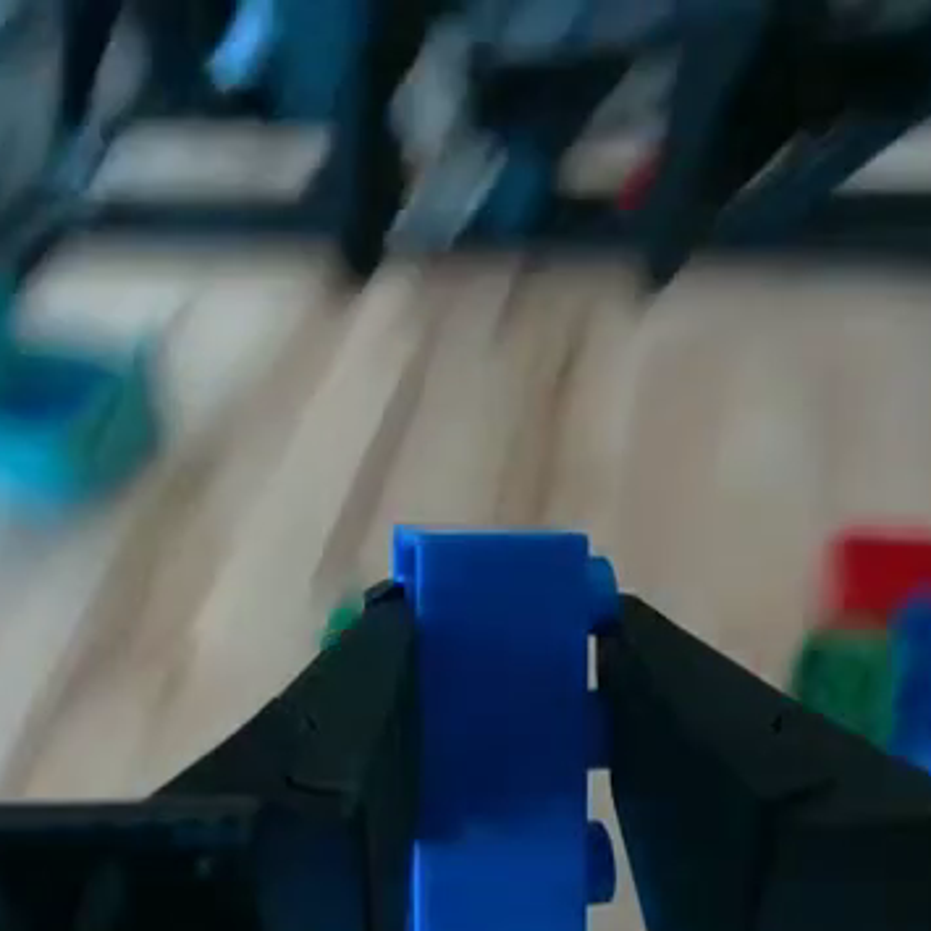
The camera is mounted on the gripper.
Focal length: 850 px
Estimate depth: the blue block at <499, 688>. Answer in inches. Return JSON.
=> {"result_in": 3.5}
